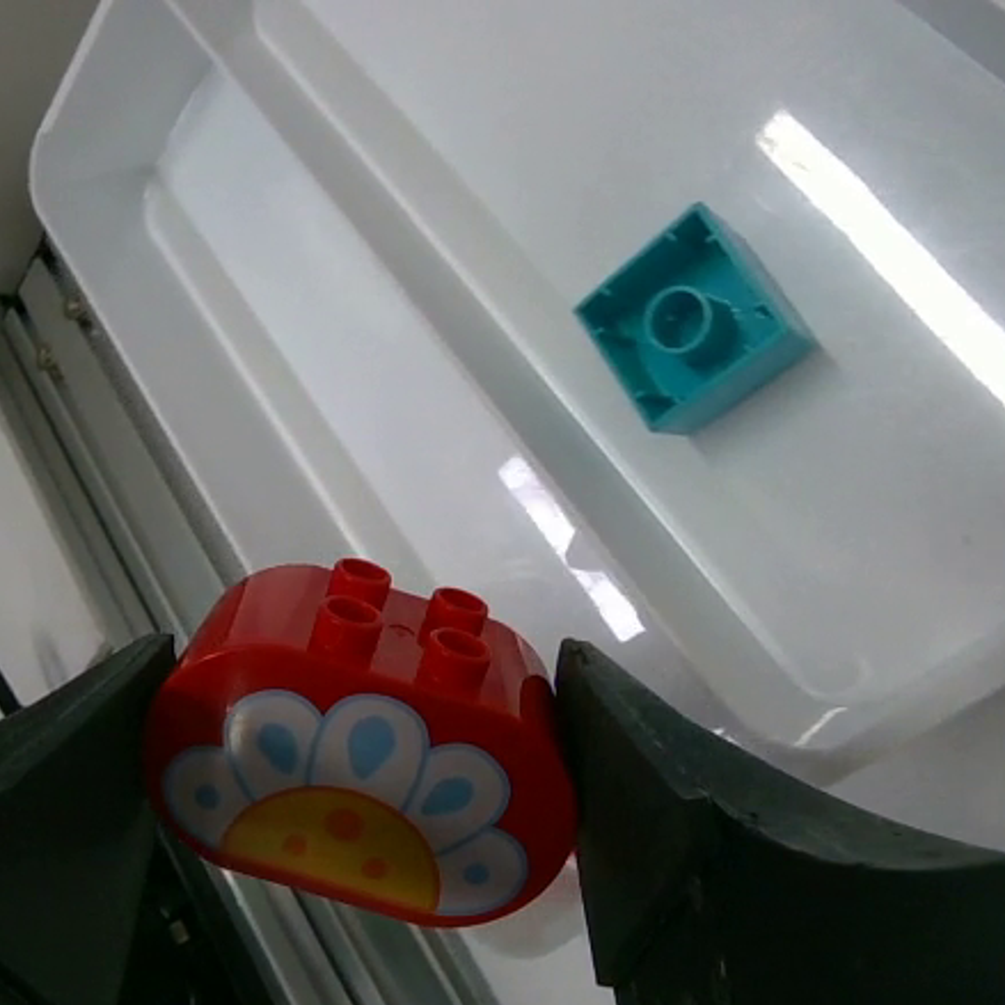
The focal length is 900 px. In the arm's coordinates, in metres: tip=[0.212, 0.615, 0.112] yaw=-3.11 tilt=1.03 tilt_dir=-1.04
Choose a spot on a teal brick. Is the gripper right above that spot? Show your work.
Teal brick: at (697, 317)
Where the gripper would land: (593, 620)
Offset right in the image ≈ 0.033 m
Offset up in the image ≈ 0.063 m
Image right, in the arm's axes = (cos(yaw), sin(yaw)) = (cos(-3.11), sin(-3.11)) = (-1.000, -0.032)
Image up, in the arm's axes = (-sin(yaw), cos(yaw)) = (0.032, -1.000)
Move = offset right × image right + offset up × image up = 0.033 × (-1.000, -0.032) + 0.063 × (0.032, -1.000) = (-0.031, -0.064) m
Goal = tip + move = (0.212, 0.615) + (-0.031, -0.064) = (0.181, 0.551) m
Length of the move = √((-0.031)² + (-0.064)²) = 0.071 m
Lined up (within 0.02 m)? 0.071 ≥ 0.02, so no
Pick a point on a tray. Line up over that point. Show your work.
Tray: at (117, 104)
Where the gripper would land: (593, 620)
Offset right in the image ≈ -0.144 m
Offset up in the image ≈ 0.154 m
Image right, in the arm's axes = (cos(yaw), sin(yaw)) = (cos(-3.11), sin(-3.11)) = (-1.000, -0.032)
Image up, in the arm's axes = (-sin(yaw), cos(yaw)) = (0.032, -1.000)
Move = offset right × image right + offset up × image up = -0.144 × (-1.000, -0.032) + 0.154 × (0.032, -1.000) = (0.149, -0.149) m
Goal = tip + move = (0.212, 0.615) + (0.149, -0.149) = (0.361, 0.466) m
Length of the move = √(0.149² + (-0.149)²) = 0.211 m
Already lined up (within 0.02 m)? 0.211 ≥ 0.02, so no
